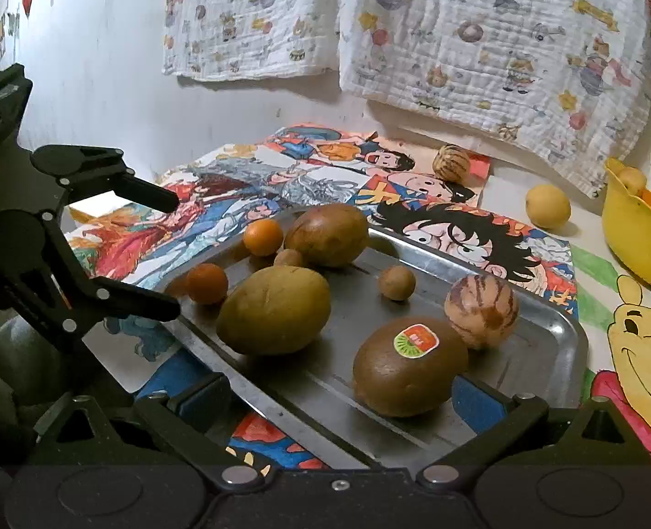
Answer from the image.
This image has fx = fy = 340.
Give the depth of the spot at (294, 321) relative to the camera. about 7.5 inches
Of the spot at (151, 227) and the spot at (58, 243), which sits deeper in the scene? the spot at (151, 227)
How far is the spot at (89, 227) from where the picture was taken? about 13.3 inches
Depth order question: does the spot at (458, 260) come after the spot at (157, 241) going away from the camera? no
Depth to the spot at (592, 107), please. about 12.6 inches
